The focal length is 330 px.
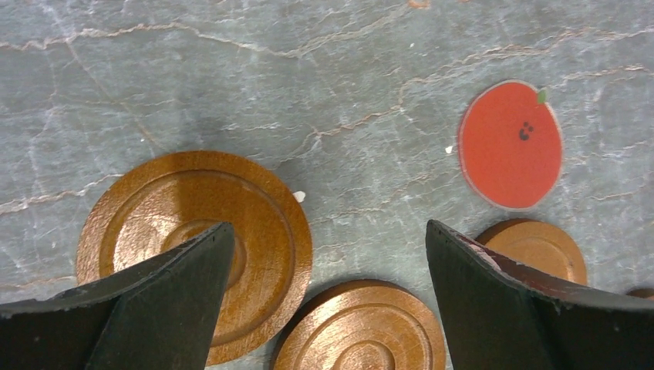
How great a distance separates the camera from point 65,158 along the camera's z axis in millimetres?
154

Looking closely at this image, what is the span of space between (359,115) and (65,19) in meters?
0.146

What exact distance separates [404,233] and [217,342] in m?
0.120

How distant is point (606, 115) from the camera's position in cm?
24.0

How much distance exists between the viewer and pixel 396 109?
0.643ft

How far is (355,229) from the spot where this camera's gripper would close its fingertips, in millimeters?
50

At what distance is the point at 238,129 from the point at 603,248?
0.915 ft

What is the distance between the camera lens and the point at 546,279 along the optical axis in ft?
0.273

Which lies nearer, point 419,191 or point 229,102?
point 229,102

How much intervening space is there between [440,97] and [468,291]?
0.443 ft

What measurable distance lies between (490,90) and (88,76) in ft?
0.730

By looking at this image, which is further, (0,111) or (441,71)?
(441,71)

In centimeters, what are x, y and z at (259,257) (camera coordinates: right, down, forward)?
(-3.8, 3.7, 17.3)

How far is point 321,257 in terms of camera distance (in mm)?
192

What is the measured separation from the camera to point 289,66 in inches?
6.98

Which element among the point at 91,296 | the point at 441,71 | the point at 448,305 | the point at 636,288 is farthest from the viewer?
the point at 636,288

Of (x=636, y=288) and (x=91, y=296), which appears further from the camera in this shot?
(x=636, y=288)

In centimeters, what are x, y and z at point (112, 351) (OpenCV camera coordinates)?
(-4.5, 3.4, 6.7)

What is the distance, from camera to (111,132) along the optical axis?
158 millimetres

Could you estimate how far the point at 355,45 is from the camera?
0.186m

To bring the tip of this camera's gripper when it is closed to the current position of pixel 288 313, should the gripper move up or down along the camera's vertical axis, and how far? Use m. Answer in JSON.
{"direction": "down", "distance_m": 0.049}

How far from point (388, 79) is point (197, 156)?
11.3 centimetres

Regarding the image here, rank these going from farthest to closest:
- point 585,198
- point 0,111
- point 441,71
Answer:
point 585,198
point 441,71
point 0,111

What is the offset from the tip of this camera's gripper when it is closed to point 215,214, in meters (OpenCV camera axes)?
(-0.056, -0.004, 0.017)

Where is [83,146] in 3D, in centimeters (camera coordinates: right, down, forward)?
(-11.7, -1.9, 15.5)

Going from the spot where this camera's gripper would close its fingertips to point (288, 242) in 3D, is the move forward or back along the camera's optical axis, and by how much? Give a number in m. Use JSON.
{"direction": "forward", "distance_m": 0.027}

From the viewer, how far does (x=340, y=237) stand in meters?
0.194
